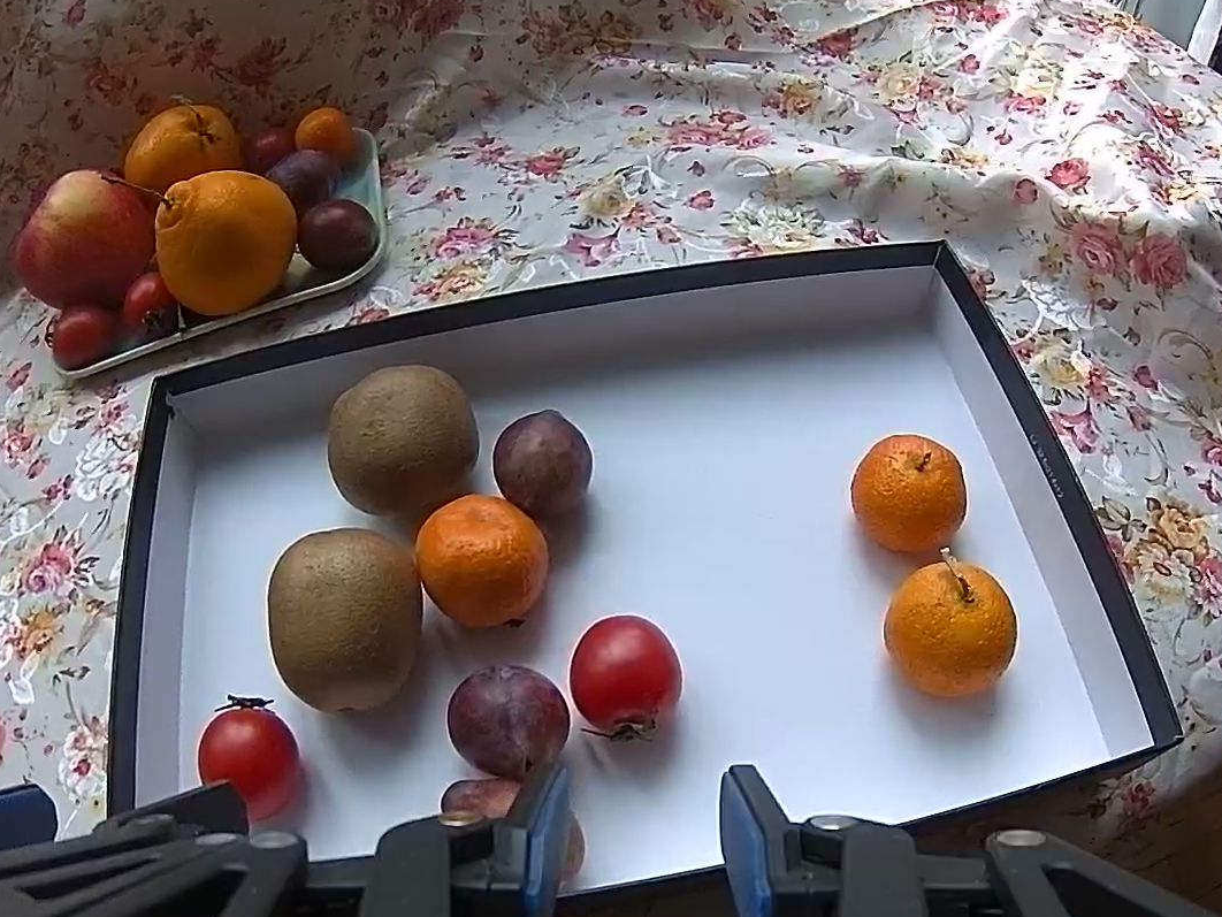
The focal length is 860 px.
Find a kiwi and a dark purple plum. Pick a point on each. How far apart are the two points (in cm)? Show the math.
Kiwi: pixel (344, 605), depth ≈ 24.2 cm
Dark purple plum: pixel (510, 720), depth ≈ 23.4 cm
Offset in the image plane ≈ 6.0 cm
Depth offset = 24.2 - 23.4 = 0.8 cm
Total distance = √(offset in the image plane² + depth offset²) = √(6.0² + 0.8²) = 6.1 cm
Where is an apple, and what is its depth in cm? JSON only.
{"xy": [89, 237], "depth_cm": 32.4}
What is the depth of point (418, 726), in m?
0.268
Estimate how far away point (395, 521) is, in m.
0.301
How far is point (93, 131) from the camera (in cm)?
36.7
